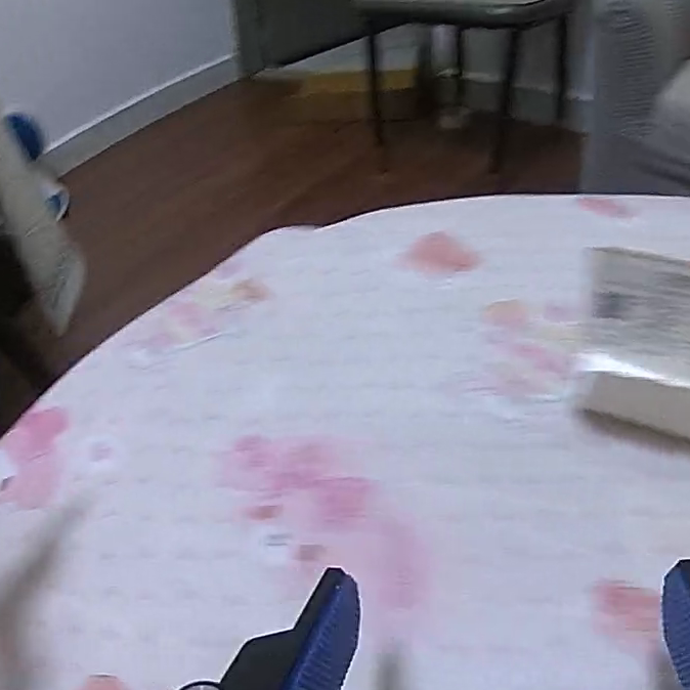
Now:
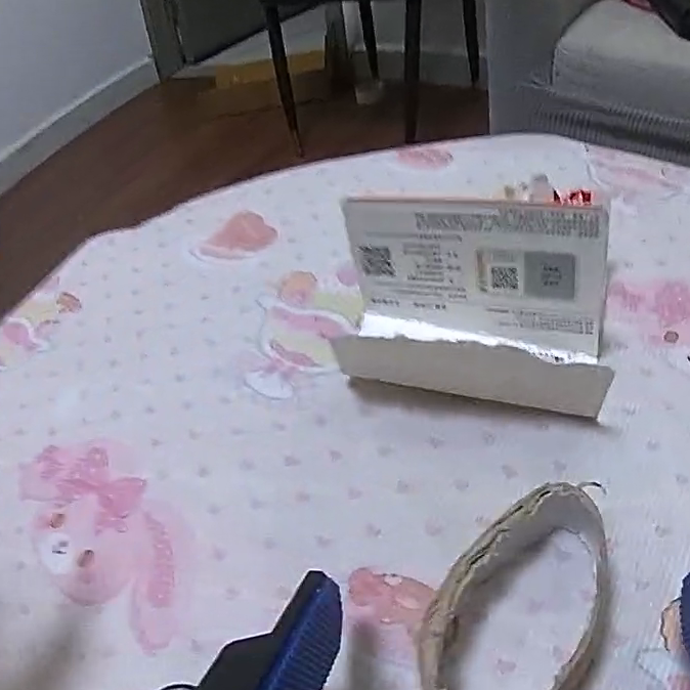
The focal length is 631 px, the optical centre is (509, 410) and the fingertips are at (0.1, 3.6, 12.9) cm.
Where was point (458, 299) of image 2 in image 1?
[680, 350]
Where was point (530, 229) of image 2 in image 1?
out of view
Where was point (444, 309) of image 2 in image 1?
[666, 357]
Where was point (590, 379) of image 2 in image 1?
out of view
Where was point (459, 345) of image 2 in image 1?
out of view
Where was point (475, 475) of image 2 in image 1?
out of view
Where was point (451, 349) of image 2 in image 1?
out of view
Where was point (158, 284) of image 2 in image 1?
[355, 289]
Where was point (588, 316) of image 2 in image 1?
out of view
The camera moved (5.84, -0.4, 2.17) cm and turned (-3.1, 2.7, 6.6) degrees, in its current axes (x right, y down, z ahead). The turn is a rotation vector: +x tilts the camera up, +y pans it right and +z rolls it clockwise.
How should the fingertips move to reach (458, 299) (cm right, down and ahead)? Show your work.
Match in image 1: (680, 350)
Lens distortion: small
Without the rotation = (680, 350) rotated by (3.1, -2.7, -6.6) degrees = (640, 299)
Shift in x = 640 - 458 = 182 px
Pixels from centre = 640 - 509 = 131 px
Depth = (focal length * move right - pixels from centre * move ahead) / shift = (631 * 5.84 - 131 * 2.17) / 182 = (3685.04 - 284.27) / 182 = 3400.77 / 182 = 18.7 cm
Right of the camera = (x - centre x) * depth / focal length = (458 - 509) * 18.7 / 631 = -1.5 cm
Down from the camera = (y - centre y) * depth / focal length = (299 - 410) * 18.7 / 631 = -3.3 cm
Offset = (right, down, depth) - fingertips = (-1.5, -3.3, 18.7) - (0.1, 3.6, 12.9) = (-1.6, -6.9, 5.8) cm
Between the fingers? no
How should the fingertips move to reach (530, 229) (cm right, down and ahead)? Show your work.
Match in image 1: out of view, so can't triangulate
Depth ~ 16.4 cm
Right of the camera ~ 0.6 cm
Down from the camera ~ -4.9 cm
Offset = (right, down, depth) - fingertips = (0.6, -4.9, 16.4) - (0.1, 3.6, 12.9) = (0.5, -8.5, 3.5) cm
Between the fingers? no
